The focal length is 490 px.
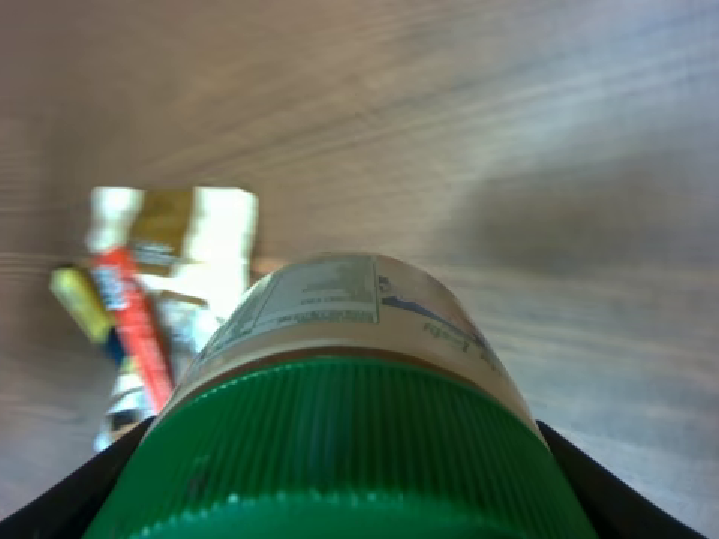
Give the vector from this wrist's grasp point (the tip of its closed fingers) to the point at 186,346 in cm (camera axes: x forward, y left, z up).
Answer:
(24.2, 11.9, -1.9)

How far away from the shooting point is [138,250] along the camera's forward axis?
1.112 feet

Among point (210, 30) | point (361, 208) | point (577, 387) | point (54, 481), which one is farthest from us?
point (54, 481)

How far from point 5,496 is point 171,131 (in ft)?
1.83

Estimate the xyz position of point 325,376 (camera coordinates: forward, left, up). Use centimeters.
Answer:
(6.7, 0.5, -1.5)

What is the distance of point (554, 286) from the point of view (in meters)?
0.24

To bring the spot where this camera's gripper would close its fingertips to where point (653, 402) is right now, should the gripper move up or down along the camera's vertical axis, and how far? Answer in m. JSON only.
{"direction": "down", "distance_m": 0.029}

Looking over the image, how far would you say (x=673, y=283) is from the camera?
0.719 feet

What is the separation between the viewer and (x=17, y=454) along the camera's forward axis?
1.824 ft

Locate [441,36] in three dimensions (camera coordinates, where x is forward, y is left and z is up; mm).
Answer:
(241, -41, 116)

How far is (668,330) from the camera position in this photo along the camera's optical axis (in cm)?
22.4

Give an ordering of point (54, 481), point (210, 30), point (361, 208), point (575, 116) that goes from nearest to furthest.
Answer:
1. point (575, 116)
2. point (361, 208)
3. point (210, 30)
4. point (54, 481)

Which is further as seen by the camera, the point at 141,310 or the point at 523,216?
the point at 141,310

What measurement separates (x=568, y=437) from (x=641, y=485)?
0.04m

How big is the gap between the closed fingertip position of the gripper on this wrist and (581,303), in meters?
0.18

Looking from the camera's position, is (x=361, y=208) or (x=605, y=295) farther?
(x=361, y=208)

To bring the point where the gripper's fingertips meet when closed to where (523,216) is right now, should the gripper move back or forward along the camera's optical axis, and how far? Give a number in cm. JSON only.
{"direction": "forward", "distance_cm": 14.7}

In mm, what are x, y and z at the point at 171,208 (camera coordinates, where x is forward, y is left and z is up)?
(340, 133, 43)

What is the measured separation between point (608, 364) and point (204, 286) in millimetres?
239

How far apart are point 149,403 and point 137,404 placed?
21 mm

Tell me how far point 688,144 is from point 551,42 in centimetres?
7.3

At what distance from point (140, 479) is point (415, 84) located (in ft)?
0.77

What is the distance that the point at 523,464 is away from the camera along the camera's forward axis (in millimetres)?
65

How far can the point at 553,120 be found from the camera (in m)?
0.23

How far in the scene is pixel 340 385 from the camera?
65mm

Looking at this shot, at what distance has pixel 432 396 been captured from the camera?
0.07 metres
